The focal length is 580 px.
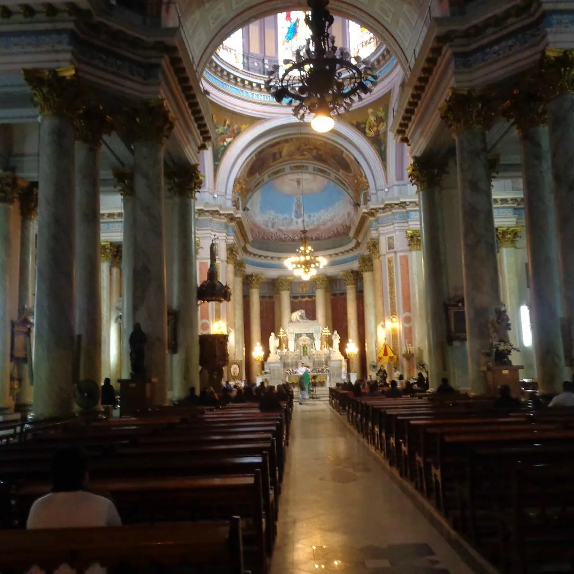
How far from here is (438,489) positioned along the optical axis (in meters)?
5.62

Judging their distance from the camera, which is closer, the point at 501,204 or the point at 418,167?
the point at 418,167

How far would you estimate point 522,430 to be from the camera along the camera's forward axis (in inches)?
214

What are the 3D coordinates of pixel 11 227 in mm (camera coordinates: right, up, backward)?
(-7438, 1596, -15711)

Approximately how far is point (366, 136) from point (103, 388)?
20333 mm

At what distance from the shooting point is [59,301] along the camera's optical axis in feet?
34.1

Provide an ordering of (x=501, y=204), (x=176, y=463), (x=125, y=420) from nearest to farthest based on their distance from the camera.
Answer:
(x=176, y=463), (x=125, y=420), (x=501, y=204)

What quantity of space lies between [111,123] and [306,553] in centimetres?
1039

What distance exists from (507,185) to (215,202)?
43.2 ft

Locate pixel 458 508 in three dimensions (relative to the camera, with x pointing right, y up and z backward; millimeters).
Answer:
(1554, -2009, -5270)

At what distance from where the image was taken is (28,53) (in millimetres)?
10969

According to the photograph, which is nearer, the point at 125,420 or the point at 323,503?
the point at 323,503

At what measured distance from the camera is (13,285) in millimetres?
15625

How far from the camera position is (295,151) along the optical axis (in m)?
32.2

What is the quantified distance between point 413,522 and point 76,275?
898cm

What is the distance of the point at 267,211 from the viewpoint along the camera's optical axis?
127 ft

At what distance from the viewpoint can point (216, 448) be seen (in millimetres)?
4715

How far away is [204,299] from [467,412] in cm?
1275

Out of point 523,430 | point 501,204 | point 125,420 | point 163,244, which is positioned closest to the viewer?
point 523,430

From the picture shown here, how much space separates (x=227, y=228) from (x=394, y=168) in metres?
8.48

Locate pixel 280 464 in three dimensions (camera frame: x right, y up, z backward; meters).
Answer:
(-0.09, -2.35, -7.72)

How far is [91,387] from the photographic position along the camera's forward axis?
10.8 m

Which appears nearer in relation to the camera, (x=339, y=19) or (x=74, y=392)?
(x=74, y=392)
